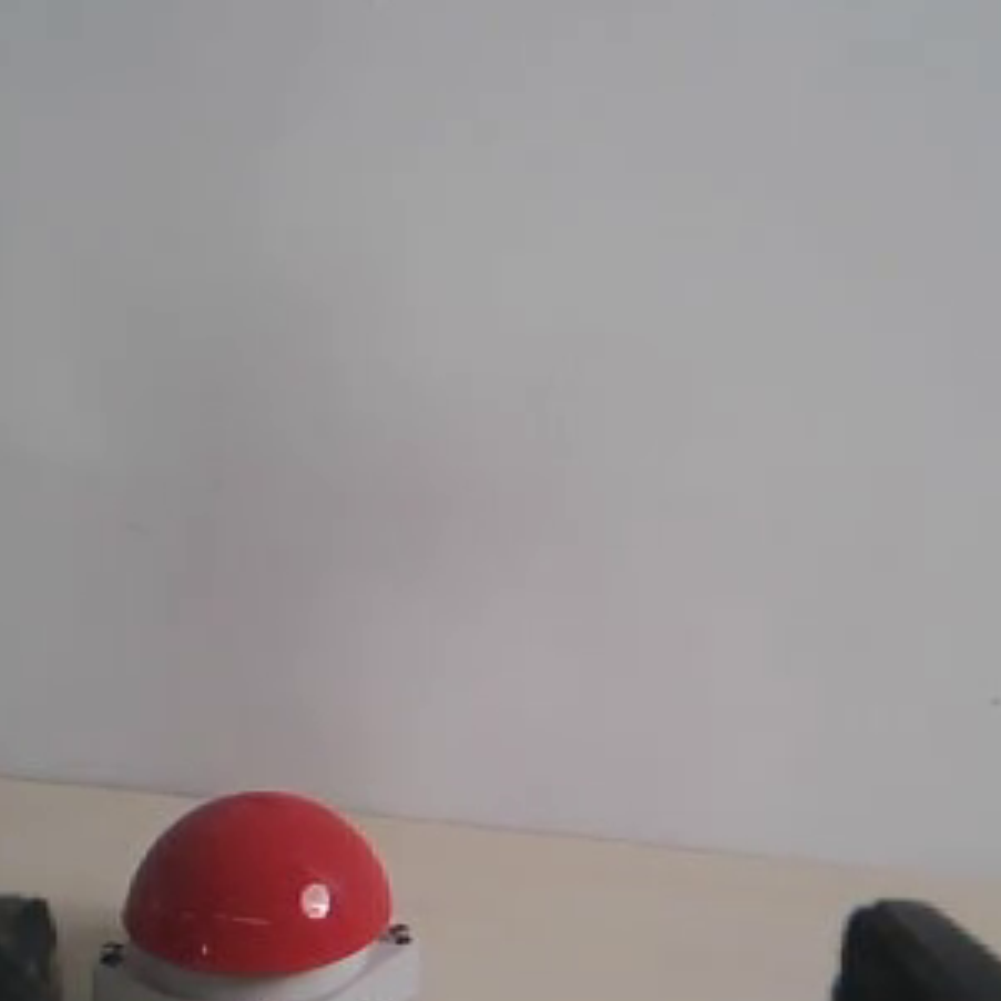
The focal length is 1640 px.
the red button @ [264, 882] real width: 8.5 centimetres
